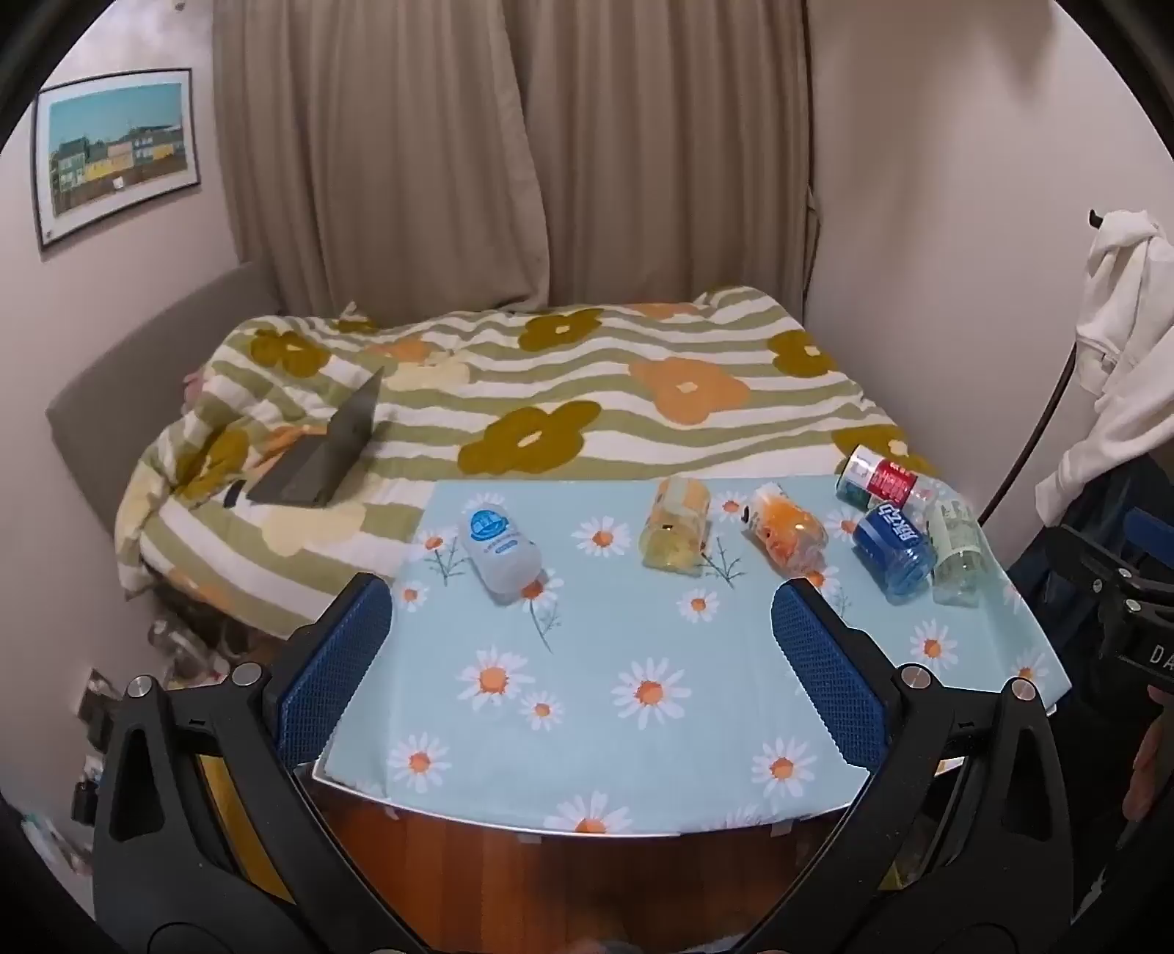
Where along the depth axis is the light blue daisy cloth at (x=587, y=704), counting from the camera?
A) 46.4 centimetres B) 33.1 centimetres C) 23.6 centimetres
B
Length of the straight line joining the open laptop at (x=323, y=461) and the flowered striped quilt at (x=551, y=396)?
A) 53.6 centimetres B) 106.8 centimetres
A
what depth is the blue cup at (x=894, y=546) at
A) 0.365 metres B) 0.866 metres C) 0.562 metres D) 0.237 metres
A
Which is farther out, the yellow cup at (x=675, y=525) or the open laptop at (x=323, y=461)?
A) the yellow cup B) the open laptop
B
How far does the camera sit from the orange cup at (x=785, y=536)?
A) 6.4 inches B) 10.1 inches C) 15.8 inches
C
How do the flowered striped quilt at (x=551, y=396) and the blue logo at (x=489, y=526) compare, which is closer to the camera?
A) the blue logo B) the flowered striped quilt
A
